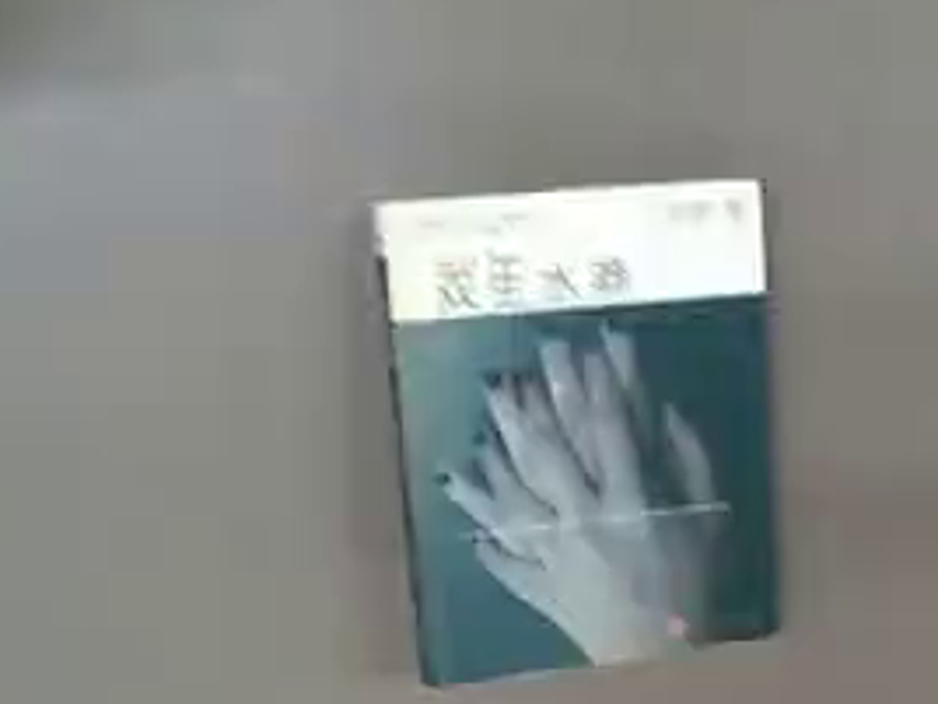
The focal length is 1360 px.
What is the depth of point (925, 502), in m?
0.632
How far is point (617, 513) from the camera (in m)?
0.603
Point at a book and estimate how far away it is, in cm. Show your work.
Position in the image: (579, 330)
Opposite edges: (566, 191), (603, 663)
Apparent span = sqrt((603 - 566)^2 + (663 - 191)^2) = 473 px
Real span ≈ 20.8 cm
Depth = focal length * real span / apparent span = 1360 * 20.8 / 473 = 59.8 cm
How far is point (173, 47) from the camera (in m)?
0.583
